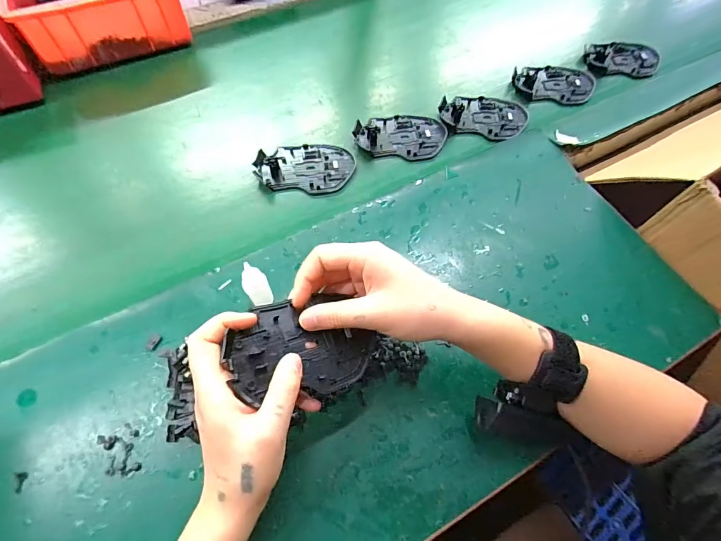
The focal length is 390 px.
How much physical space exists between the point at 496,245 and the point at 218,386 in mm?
311

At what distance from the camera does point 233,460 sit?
0.248m

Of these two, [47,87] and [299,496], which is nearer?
[299,496]

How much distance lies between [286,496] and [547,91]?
587 mm

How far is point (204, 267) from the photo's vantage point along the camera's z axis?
398mm

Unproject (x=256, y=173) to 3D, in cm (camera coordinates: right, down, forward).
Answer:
(-12.1, -11.3, 45.3)

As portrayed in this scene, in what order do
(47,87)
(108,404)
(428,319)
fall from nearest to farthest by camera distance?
(428,319) < (108,404) < (47,87)

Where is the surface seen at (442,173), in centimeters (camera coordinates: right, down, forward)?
(9.8, -11.6, 46.6)

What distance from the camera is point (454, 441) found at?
0.335 metres

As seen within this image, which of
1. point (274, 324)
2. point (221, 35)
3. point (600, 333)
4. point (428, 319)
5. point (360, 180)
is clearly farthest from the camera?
point (221, 35)

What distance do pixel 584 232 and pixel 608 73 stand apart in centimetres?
29.6

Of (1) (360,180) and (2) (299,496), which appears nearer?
(2) (299,496)

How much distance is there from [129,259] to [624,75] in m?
0.700

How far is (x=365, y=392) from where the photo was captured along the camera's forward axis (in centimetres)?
34.7

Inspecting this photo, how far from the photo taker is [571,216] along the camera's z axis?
1.463ft

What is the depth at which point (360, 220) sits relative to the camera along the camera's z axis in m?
0.429

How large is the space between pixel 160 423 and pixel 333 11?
24.89 inches

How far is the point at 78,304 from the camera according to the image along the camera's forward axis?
38.3cm

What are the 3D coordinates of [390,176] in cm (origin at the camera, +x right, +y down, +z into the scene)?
(3.6, -11.3, 46.8)

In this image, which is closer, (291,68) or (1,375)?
(1,375)

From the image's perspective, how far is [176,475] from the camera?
0.313 m

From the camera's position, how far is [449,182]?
1.506 ft

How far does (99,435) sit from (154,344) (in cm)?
8.2
